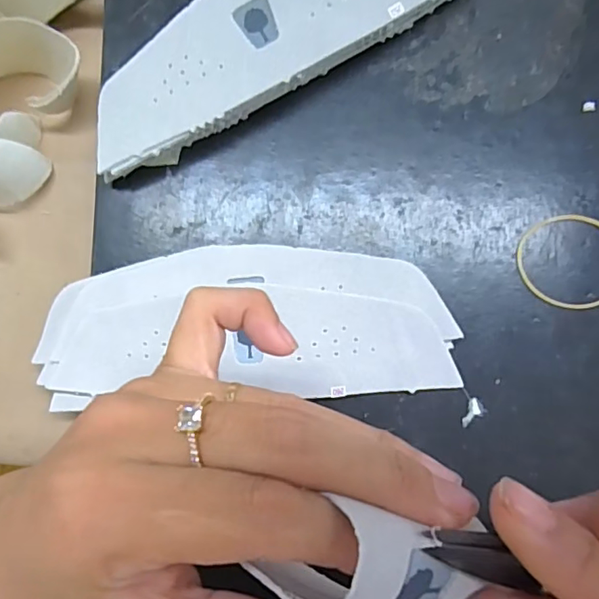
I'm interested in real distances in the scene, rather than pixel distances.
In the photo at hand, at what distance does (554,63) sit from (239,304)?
0.750ft

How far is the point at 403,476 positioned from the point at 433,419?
0.15 metres

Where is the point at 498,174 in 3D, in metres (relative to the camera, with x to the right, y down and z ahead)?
(0.100, -0.063, 0.281)

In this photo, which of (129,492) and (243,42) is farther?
(243,42)

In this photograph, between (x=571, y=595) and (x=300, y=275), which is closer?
(x=571, y=595)

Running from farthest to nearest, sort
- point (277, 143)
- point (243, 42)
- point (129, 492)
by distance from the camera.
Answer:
point (277, 143)
point (243, 42)
point (129, 492)

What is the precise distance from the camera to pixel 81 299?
0.869ft

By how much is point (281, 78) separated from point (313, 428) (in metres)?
0.19

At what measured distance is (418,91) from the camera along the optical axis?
0.935 ft

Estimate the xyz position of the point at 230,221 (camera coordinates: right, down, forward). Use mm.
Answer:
(-37, -41, 282)

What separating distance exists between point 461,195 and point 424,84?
0.202 ft

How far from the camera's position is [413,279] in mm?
265

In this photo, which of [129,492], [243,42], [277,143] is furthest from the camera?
[277,143]

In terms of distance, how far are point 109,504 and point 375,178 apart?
0.22 meters

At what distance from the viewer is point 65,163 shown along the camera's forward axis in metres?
0.31

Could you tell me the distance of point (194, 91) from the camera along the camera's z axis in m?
0.26

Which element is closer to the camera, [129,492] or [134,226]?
[129,492]

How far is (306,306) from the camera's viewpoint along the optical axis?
0.838 feet

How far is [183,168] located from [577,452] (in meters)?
0.24

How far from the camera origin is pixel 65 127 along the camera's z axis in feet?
1.02

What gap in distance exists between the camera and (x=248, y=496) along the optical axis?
111 millimetres

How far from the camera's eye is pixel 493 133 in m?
0.28

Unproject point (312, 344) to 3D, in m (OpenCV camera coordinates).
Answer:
(0.006, 0.022, 0.258)
